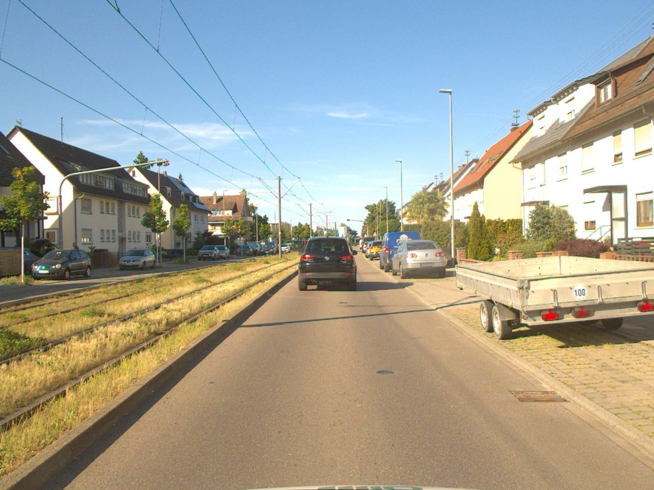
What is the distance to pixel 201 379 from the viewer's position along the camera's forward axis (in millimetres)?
7365

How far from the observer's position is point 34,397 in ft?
21.6

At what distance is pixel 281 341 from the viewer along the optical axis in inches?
402

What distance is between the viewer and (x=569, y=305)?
8793mm

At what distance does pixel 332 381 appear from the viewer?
7.39 metres

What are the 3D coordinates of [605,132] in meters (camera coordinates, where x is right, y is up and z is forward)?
(12.42, 4.81, 29.30)

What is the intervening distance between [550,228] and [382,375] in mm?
20619

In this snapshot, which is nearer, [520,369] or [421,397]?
[421,397]

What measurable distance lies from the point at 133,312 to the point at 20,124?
53.4 meters

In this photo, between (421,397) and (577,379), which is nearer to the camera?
(421,397)

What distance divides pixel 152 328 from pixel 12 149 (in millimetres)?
44877

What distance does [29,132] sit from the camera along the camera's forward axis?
2332 inches

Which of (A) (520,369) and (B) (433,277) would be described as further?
(B) (433,277)

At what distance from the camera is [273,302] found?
16716 mm

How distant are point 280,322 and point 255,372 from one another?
4.83 metres

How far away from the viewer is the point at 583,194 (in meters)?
32.0

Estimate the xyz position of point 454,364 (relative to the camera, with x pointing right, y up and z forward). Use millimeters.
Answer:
(1626, -1450, 8386)

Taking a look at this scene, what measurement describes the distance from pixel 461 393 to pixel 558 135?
30.5m

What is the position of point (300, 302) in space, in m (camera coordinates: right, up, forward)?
(-0.67, -1.39, 16.65)

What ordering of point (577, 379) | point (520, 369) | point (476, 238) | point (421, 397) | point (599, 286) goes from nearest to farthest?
point (421, 397)
point (577, 379)
point (520, 369)
point (599, 286)
point (476, 238)

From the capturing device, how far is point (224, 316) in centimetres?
1311

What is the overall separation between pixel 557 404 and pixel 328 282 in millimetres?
13992

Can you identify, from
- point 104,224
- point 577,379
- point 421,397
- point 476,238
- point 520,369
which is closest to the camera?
point 421,397
